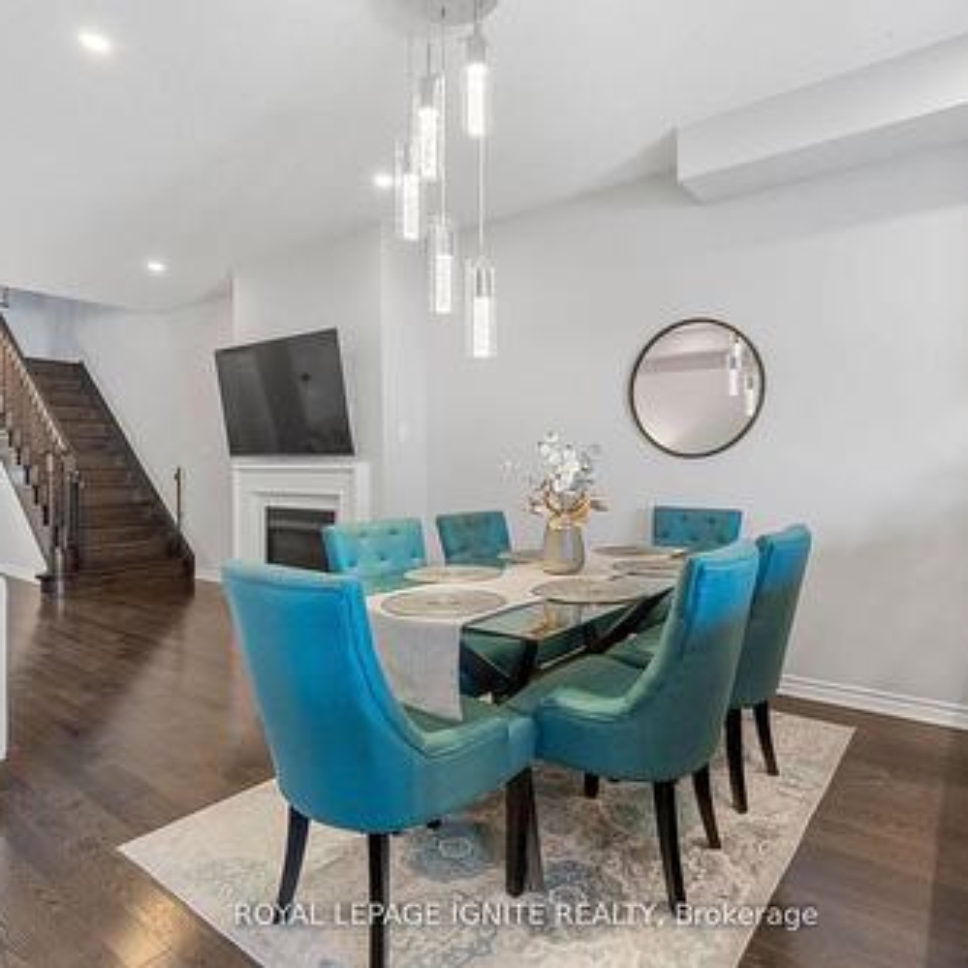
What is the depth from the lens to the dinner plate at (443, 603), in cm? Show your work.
Edges: (381, 603), (507, 603)
Actual size parallel to the image plane ≈ 39.3 cm
Size in the image = 507 − 381 = 126 px
Focal length ≈ 660 px
Depth = focal length × actual size ÷ size in the image = 660 × 39.3 ÷ 126 = 205.9 cm
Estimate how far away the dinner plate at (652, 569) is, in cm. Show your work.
Edges: (613, 566), (683, 566)
Actual size parallel to the image plane ≈ 28.2 cm
Size in the image = 683 − 613 = 70 px
Depth = focal length × actual size ÷ size in the image = 660 × 28.2 ÷ 70 = 265.9 cm
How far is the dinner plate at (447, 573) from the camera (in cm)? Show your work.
Edges: (405, 573), (501, 573)
Actual size parallel to the image plane ≈ 37.5 cm
Size in the image = 501 − 405 = 96 px
Depth = focal length × actual size ÷ size in the image = 660 × 37.5 ÷ 96 = 257.8 cm
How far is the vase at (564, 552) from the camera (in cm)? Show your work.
Edges: (564, 524), (564, 575)
Actual size parallel to the image plane ≈ 20.4 cm
Size in the image = 575 − 524 = 51 px
Depth = focal length × actual size ÷ size in the image = 660 × 20.4 ÷ 51 = 264.0 cm
